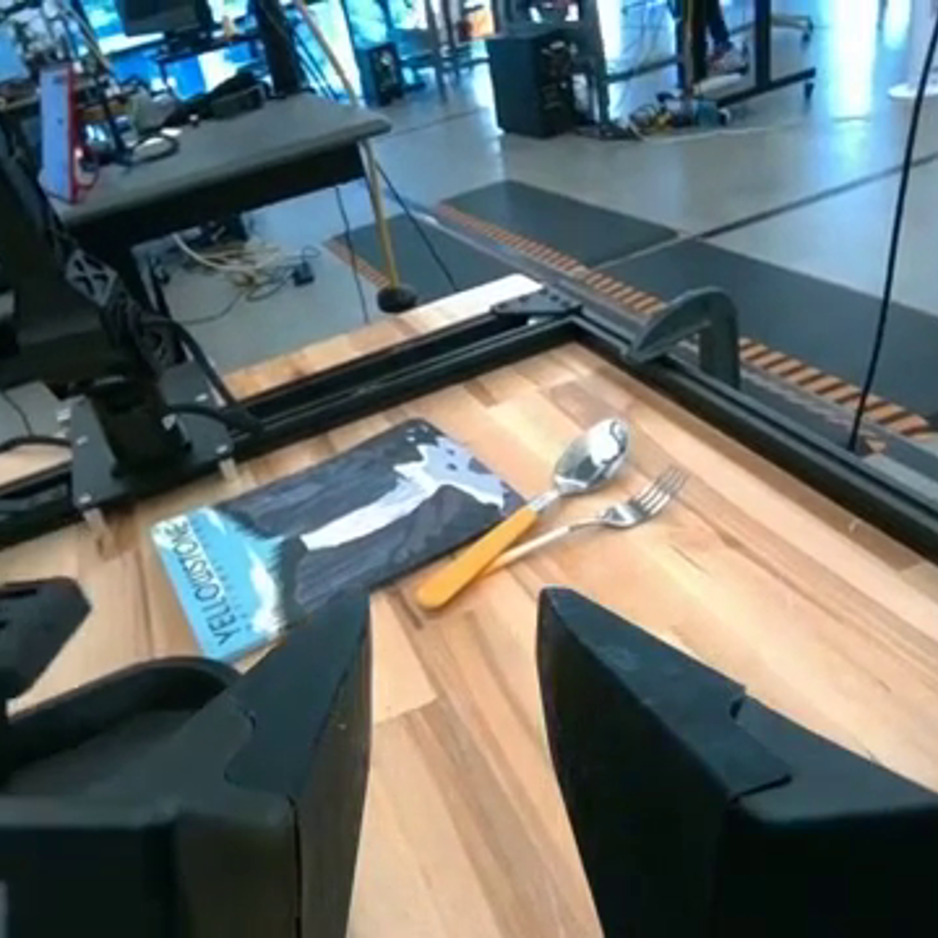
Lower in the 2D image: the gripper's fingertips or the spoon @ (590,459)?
The gripper's fingertips are lower in the 2D image.
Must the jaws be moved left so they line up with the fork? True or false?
False
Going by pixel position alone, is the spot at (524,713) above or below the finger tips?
The spot at (524,713) appears below the finger tips in the photo.
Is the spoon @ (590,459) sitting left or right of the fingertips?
Relative to the gripper, the spoon is on the right.
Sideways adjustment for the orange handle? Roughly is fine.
The left/right gap between the gripper fingers and the orange handle measures 38 millimeters right.
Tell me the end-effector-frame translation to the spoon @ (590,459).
The TCP reaches the spoon @ (590,459) after a tool-frame translation of 118 millimeters right, 122 millimeters down and 402 millimeters forward.
